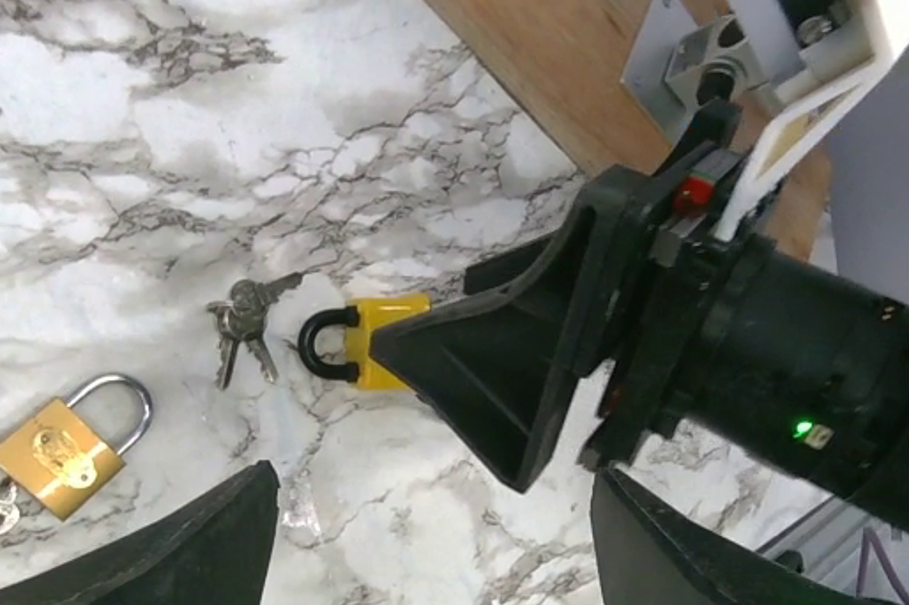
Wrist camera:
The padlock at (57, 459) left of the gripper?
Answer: Yep
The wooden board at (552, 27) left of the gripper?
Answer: Nope
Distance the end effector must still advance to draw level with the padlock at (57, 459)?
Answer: 6.5 cm
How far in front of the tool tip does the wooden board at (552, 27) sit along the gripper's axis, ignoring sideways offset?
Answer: 36.2 cm
